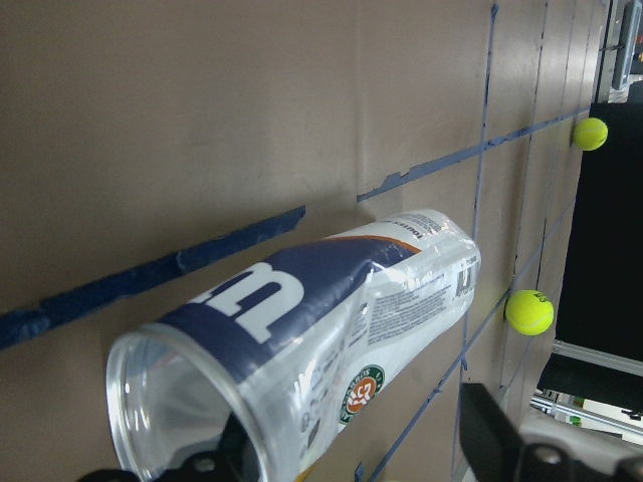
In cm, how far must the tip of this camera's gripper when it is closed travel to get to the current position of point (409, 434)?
31.0

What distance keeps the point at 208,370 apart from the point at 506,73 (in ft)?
1.63

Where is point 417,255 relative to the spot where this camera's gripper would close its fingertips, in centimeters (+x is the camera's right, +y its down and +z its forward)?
(2.8, -5.2, 4.1)

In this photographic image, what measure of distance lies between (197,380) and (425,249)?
110mm

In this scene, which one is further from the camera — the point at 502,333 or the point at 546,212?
the point at 546,212

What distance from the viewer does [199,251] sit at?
0.18 meters

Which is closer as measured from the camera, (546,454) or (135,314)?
(546,454)

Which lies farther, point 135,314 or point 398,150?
point 398,150

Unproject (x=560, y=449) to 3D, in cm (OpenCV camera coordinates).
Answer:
(5.5, 4.9, 10.9)

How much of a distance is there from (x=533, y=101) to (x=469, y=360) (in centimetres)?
36.2

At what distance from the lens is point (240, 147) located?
0.19 m

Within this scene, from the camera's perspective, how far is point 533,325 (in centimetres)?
67.5

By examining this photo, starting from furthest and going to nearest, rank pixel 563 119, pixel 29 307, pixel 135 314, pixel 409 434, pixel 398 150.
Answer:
pixel 563 119 > pixel 409 434 > pixel 398 150 > pixel 135 314 > pixel 29 307

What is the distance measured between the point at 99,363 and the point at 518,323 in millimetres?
648

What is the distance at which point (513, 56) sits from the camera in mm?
517

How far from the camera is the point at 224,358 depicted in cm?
12.2

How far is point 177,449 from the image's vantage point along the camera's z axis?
169 mm

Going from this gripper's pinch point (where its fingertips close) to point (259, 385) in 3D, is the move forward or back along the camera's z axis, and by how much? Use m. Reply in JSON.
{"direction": "back", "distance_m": 0.037}

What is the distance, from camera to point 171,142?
0.17 meters

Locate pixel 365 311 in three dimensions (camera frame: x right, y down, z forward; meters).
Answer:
(0.014, 0.026, 0.170)

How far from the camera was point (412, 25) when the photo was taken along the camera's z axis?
303mm

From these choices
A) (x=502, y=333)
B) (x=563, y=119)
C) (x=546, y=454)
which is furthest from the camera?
(x=563, y=119)

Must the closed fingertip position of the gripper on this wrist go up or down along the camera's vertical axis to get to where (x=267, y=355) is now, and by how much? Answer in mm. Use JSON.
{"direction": "up", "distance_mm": 26}

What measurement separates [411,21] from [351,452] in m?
0.30

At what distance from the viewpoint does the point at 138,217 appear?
0.16m

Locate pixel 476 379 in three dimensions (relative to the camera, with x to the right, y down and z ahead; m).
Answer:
(0.206, 0.190, 0.635)

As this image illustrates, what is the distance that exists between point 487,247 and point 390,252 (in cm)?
40.9
